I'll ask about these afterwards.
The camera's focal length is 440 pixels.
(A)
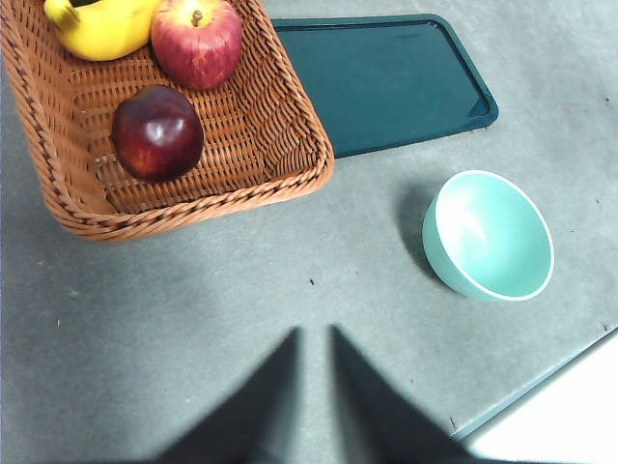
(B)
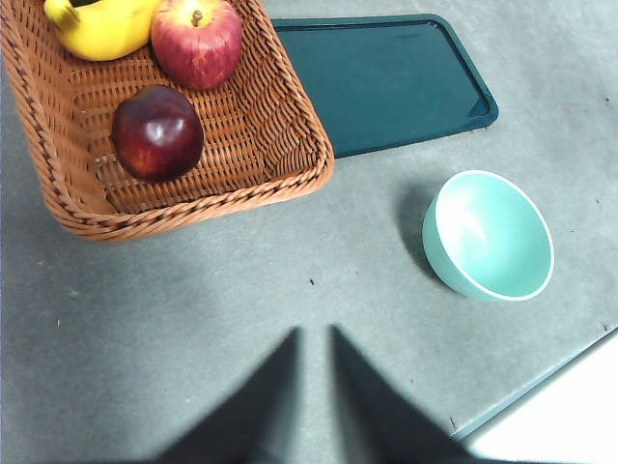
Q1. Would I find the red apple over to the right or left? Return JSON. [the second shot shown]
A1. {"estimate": "left"}

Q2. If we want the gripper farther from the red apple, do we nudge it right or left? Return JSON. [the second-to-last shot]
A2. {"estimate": "right"}

